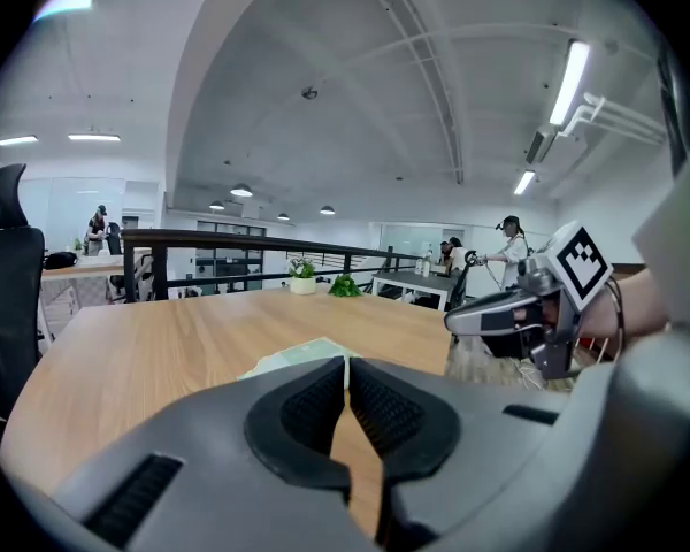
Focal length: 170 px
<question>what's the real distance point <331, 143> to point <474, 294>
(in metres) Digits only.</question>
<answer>5.47</answer>
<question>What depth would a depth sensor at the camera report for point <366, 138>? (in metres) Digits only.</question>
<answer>3.11</answer>
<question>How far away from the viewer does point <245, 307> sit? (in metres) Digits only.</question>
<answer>0.56</answer>
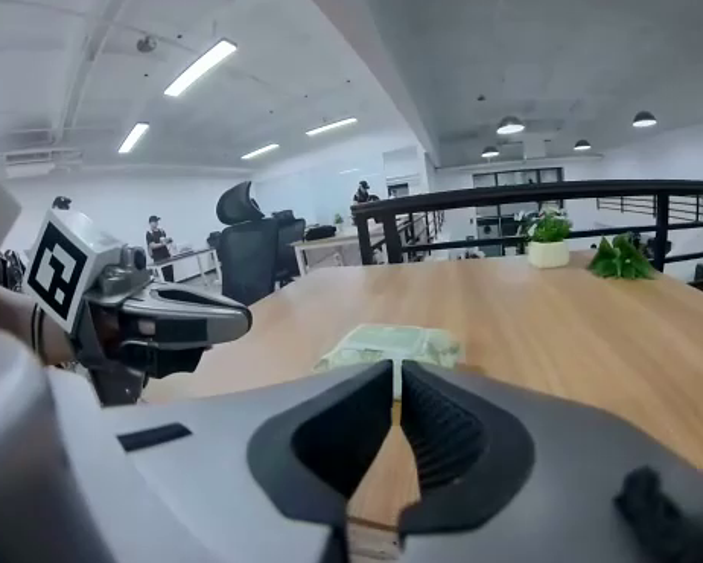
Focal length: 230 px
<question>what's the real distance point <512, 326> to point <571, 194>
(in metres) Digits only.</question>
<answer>0.81</answer>
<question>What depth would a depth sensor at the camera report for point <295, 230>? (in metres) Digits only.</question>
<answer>2.82</answer>
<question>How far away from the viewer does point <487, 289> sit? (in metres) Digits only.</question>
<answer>0.51</answer>
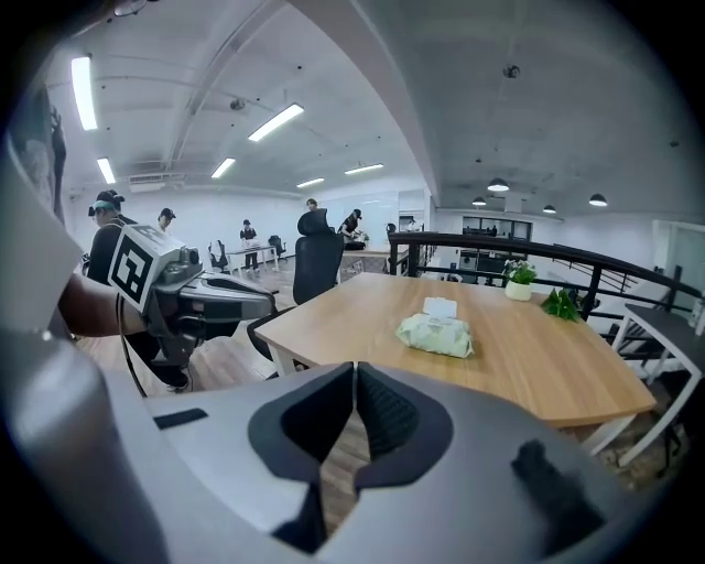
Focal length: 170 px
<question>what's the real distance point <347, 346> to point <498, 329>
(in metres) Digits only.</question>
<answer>0.47</answer>
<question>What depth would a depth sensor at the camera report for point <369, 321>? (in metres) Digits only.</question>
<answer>0.54</answer>
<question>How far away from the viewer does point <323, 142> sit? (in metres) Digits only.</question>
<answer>3.64</answer>
